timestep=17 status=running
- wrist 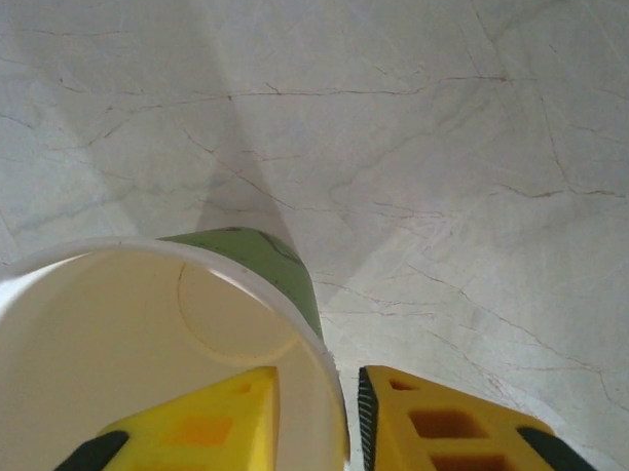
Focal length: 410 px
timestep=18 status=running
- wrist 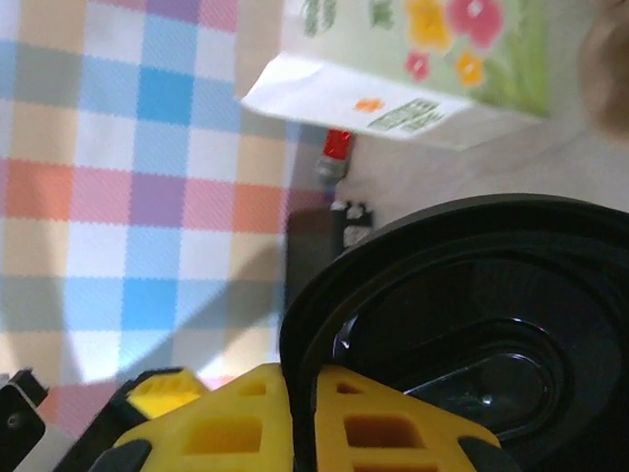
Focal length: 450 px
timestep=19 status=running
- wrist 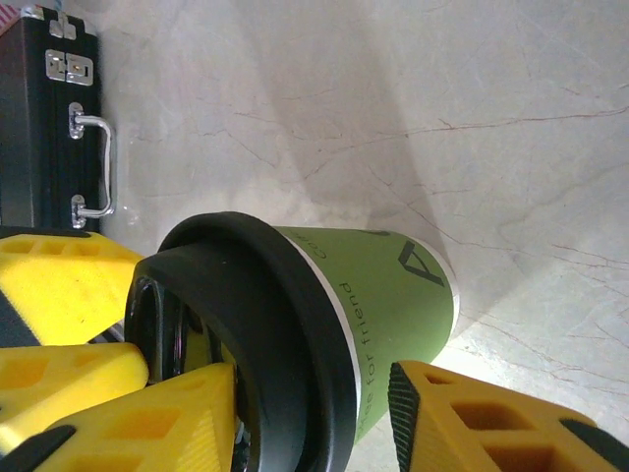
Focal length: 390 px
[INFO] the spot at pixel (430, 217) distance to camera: 18 cm
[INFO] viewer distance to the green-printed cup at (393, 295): 12 cm
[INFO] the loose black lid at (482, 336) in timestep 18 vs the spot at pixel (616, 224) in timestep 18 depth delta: 2 cm
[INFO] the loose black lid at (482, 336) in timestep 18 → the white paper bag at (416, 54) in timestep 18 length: 30 cm
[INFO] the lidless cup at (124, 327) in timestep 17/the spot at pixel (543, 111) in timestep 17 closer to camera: the lidless cup at (124, 327) in timestep 17
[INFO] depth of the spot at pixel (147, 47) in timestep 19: 34 cm
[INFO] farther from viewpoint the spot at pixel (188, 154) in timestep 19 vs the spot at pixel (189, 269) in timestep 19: the spot at pixel (188, 154) in timestep 19
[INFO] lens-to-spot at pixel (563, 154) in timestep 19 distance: 14 cm
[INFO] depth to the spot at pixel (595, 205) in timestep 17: 18 cm
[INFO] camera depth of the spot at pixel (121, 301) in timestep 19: 16 cm
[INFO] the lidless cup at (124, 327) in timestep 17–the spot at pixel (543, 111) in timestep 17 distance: 19 cm
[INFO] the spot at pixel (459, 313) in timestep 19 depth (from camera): 17 cm
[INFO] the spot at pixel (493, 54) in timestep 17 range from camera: 17 cm
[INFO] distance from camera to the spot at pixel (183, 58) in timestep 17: 18 cm
